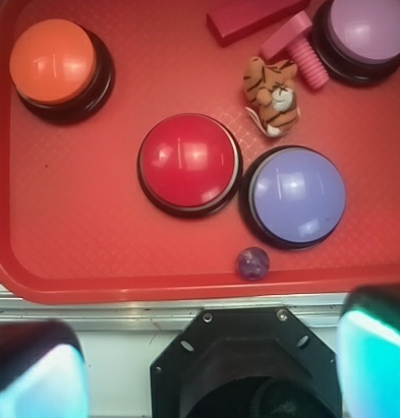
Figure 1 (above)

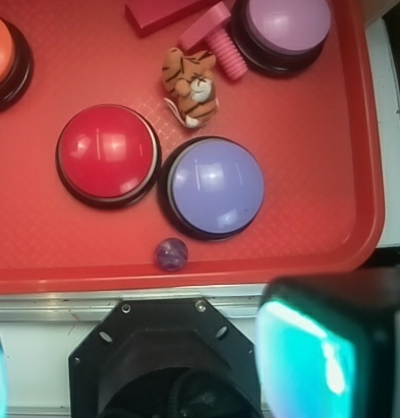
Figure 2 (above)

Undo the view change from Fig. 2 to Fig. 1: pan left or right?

right

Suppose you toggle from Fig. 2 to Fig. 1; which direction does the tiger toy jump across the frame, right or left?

right

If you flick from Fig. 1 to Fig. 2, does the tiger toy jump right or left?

left

